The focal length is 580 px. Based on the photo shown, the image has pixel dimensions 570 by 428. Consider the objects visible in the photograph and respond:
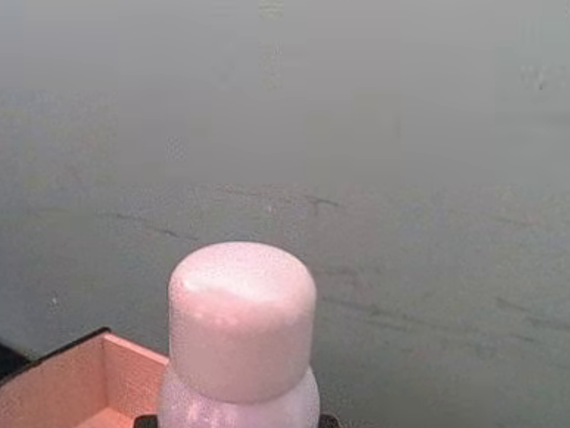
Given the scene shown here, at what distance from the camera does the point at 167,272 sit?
0.430m

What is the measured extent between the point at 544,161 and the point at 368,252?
10.1cm

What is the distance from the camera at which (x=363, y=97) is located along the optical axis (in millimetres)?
318

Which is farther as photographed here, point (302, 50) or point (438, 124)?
point (302, 50)

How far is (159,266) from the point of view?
1.420ft

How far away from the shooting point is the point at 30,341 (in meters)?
0.565

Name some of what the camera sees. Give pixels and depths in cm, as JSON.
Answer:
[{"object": "bottle", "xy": [240, 389], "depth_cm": 12.3}]

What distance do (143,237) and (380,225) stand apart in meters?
0.191

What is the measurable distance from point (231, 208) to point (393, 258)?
4.40 inches

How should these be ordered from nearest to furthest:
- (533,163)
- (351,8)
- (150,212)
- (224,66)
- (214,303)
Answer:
1. (214,303)
2. (533,163)
3. (351,8)
4. (224,66)
5. (150,212)

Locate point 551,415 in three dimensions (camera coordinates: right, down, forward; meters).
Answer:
(0.134, 0.103, 0.305)

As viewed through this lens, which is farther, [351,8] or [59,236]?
[59,236]

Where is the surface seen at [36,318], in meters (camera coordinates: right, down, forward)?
(-0.249, 0.104, 0.549)

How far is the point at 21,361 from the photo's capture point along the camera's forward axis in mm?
558

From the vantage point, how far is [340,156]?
1.091 feet

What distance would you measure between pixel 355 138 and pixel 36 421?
242 millimetres

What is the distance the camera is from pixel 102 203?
45.2cm

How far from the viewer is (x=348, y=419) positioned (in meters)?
0.373
